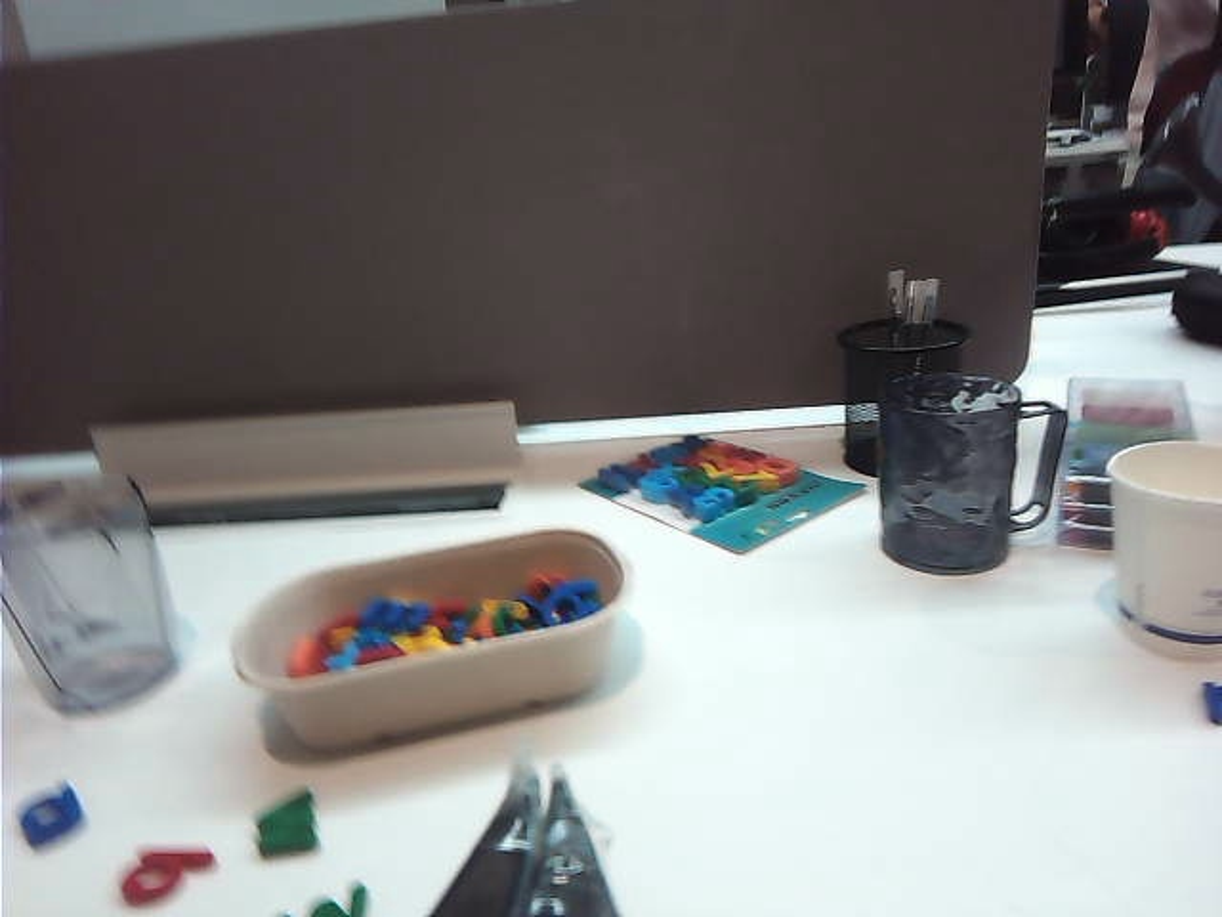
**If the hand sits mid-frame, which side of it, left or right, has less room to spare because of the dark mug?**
right

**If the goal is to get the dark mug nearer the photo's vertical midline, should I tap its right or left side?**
right

